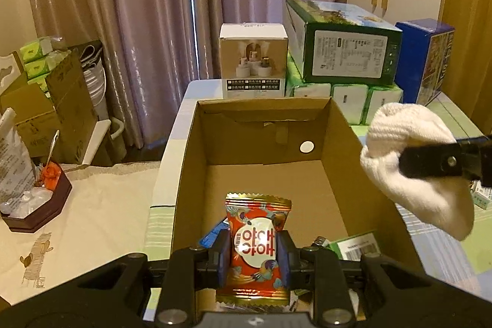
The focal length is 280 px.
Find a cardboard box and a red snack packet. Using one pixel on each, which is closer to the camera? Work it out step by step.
Cardboard box: at (253, 50), depth ≈ 51.3 cm
Red snack packet: at (255, 217), depth ≈ 15.1 cm
Comparison: 15.1 < 51.3
Closer to the camera: red snack packet
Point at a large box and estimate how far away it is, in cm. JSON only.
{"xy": [427, 45], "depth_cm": 48.9}
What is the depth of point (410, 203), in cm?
14.7
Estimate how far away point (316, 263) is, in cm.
9.0
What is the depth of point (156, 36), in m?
1.396
